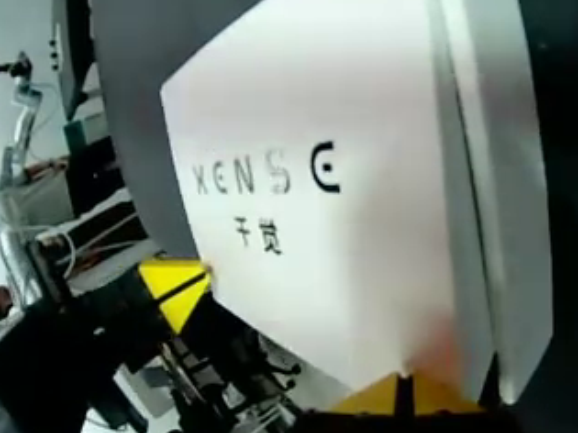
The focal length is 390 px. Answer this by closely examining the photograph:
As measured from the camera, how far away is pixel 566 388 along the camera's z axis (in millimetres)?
119

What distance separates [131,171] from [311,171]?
56.3 cm

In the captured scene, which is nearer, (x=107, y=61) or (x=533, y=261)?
(x=533, y=261)

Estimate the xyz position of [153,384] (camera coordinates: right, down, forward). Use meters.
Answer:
(-1.284, 1.419, 3.037)

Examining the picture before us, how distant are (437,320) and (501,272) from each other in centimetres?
2.0

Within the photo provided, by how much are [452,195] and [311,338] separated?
0.087 meters

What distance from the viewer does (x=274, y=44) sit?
0.113 meters

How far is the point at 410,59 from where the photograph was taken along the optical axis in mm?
74

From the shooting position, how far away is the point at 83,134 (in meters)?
2.396

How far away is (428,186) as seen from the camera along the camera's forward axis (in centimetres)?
7.9

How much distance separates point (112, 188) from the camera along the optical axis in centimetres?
262.3

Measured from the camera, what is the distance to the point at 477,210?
3.15 inches

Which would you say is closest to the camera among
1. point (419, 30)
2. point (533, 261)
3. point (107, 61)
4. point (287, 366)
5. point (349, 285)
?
point (419, 30)

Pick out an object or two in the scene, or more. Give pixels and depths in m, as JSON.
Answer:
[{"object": "box", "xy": [338, 197], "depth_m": 0.105}]

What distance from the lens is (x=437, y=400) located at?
81 mm

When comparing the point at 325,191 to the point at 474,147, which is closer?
the point at 474,147

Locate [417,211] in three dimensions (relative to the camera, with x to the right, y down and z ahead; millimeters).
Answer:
(29, -1, 84)

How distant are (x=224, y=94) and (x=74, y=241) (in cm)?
195.7
